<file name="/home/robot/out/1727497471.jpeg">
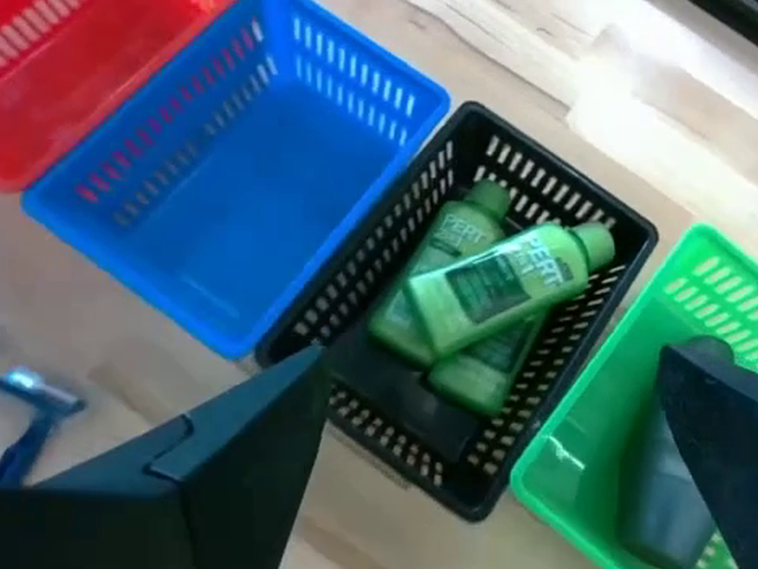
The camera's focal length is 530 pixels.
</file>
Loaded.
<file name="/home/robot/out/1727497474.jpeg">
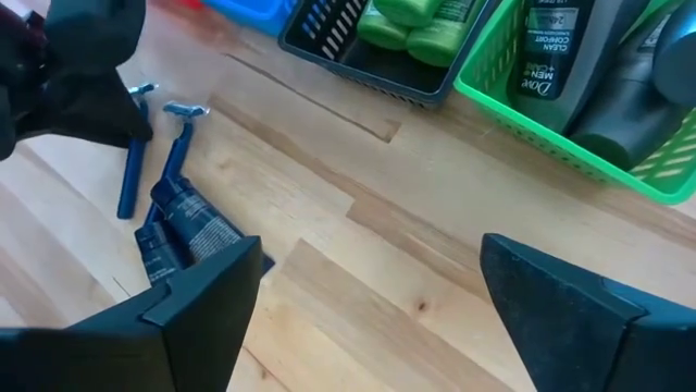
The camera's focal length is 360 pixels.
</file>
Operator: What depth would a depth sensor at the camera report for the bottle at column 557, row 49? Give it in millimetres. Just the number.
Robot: 165
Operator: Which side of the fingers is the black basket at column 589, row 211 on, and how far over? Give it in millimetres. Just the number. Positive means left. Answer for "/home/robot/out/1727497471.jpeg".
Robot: -54
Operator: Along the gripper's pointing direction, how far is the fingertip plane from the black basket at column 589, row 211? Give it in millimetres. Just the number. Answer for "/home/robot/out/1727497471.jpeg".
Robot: 158
